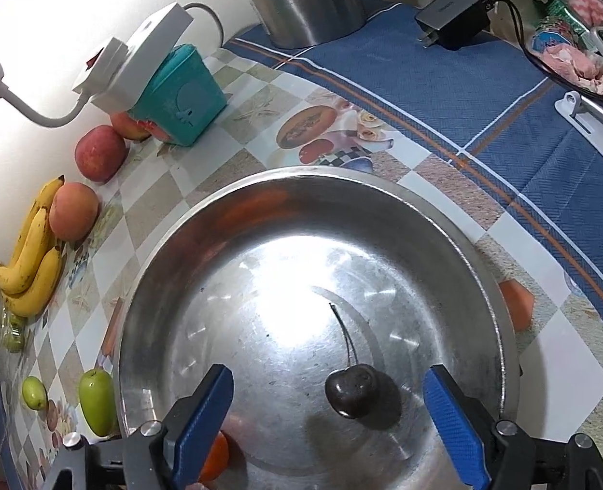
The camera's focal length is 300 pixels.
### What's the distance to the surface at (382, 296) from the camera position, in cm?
15.4

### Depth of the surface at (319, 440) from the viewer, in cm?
13.5

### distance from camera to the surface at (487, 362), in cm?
10.2

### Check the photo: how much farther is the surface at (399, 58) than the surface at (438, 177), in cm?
6.4

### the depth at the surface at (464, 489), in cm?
7.7

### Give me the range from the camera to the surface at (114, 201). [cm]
29.9

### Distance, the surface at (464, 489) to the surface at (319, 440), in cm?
8.3

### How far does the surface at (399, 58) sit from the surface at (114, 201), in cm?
34.0

